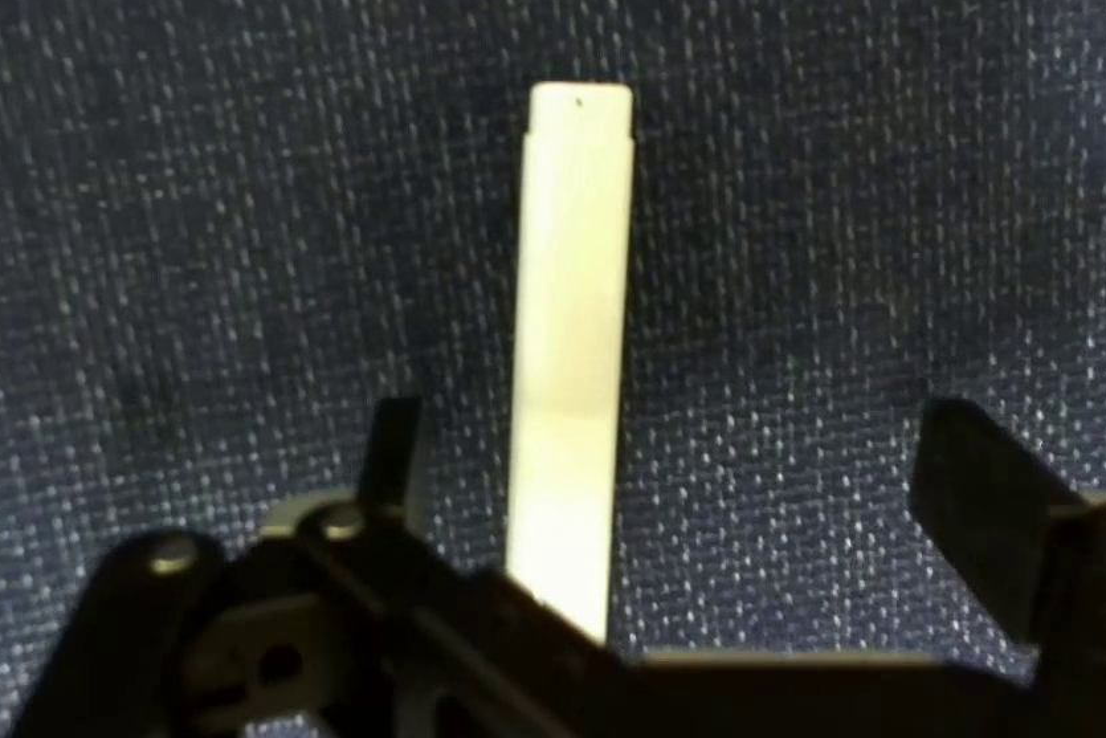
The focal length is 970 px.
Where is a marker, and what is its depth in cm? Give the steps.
Location: (571, 351)
Endpoints: (513, 358), (622, 364)
Size in pixels = √((622 − 513)² + (364 − 358)²) = 109 px
Real size ≈ 1.7 cm
Distance from the camera = focal length × real size ÷ size in pixels = 970 × 1.7 ÷ 109 = 15.1 cm
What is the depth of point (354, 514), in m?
0.118
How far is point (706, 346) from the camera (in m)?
0.162
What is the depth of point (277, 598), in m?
0.112
